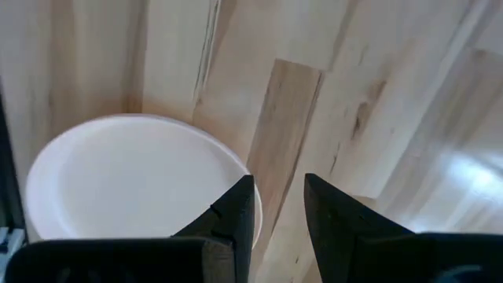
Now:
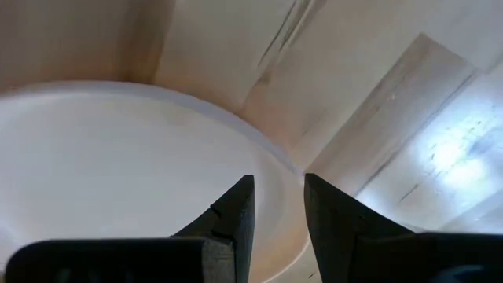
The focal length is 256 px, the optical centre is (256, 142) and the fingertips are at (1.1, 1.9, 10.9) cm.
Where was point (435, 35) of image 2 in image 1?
[286, 56]
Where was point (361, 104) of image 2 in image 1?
[263, 106]
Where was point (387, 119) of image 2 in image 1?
[285, 112]
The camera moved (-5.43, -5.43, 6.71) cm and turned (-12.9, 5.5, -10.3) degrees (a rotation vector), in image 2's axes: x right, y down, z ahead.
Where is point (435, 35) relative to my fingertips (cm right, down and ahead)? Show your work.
Match in image 1: (286, 56)
Lens distortion: small
Corrected for the turn = (286, 56) rotated by (12.9, -5.5, 10.3) degrees = (285, -8)
Disparity in x = 285 - 435 = -150 px
Pixels from centre = 285 - 256 = 29 px
Depth = (focal length * move right - pixels from centre * move ahead) / disparity = (256 * (-5.43) - 29 * 6.71) / (-150) = (-1390.08 - 194.59) / (-150) = -1584.67 / (-150) = 10.6 cm
Right of the camera = (x - centre x) * depth / focal length = (435 - 256) * 10.6 / 256 = 7.4 cm
Down from the camera = (y - centre y) * depth / focal length = (35 - 142) * 10.6 / 256 = -4.4 cm
Offset = (right, down, depth) - fingertips = (7.4, -4.4, 10.6) - (1.1, 1.9, 10.9) = (6.3, -6.3, -0.3) cm
Would the fingertips close on that exact spot? no
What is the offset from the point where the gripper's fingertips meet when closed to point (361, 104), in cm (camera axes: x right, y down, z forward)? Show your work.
Match in image 1: (263, 106)
Lens distortion: small
Corrected for the turn = (263, 106) rotated by (12.9, -5.5, 10.3) degrees = (250, 44)
Disparity in x = 250 - 361 = -111 px
Pixels from centre = 250 - 256 = -6 px
Depth = (focal length * move right - pixels from centre * move ahead) / disparity = (256 * (-5.43) - (-6) * 6.71) / (-111) = (-1390.08 - (-40.26)) / (-111) = -1349.82 / (-111) = 12.2 cm
Right of the camera = (x - centre x) * depth / focal length = (361 - 256) * 12.2 / 256 = 5.0 cm
Down from the camera = (y - centre y) * depth / focal length = (104 - 142) * 12.2 / 256 = -1.8 cm
Offset = (right, down, depth) - fingertips = (5.0, -1.8, 12.2) - (1.1, 1.9, 10.9) = (3.9, -3.7, 1.3) cm
Would the fingertips close on that exact spot? no
